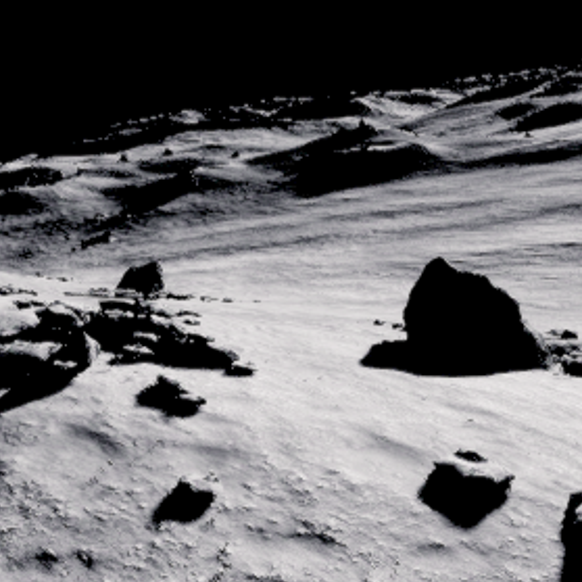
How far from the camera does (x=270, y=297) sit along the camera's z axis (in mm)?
43819

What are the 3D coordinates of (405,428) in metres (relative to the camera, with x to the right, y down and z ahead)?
(1.77, 2.21, 10.42)

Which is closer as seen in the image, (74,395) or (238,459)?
(238,459)

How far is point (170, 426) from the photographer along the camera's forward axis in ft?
30.8

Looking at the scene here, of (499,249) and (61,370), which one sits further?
(499,249)

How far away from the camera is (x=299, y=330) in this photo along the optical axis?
61.9 feet

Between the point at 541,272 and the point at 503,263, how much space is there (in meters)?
4.58

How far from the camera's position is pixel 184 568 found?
6.17 m

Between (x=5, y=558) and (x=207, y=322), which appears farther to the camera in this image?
(x=207, y=322)

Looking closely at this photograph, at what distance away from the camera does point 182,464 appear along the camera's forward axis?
8.27 meters

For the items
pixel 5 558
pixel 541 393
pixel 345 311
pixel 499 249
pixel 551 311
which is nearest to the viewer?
pixel 5 558

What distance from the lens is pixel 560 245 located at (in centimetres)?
5962

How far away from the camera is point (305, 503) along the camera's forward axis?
768cm

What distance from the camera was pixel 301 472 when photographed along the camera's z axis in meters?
8.45

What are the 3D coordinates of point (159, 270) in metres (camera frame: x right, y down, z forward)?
(-7.56, -0.90, 38.22)

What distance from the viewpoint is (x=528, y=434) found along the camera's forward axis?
35.6 feet

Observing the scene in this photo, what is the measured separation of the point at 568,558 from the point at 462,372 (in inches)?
310

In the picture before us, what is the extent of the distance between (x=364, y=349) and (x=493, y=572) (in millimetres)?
10067

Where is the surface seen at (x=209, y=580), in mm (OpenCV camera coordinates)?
(-792, 2824, 6034)

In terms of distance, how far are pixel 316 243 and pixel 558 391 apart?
219 ft

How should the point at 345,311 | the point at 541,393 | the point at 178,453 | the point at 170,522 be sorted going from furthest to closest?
the point at 345,311
the point at 541,393
the point at 178,453
the point at 170,522

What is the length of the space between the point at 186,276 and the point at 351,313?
32.7m

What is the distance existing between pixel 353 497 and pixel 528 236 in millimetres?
61611
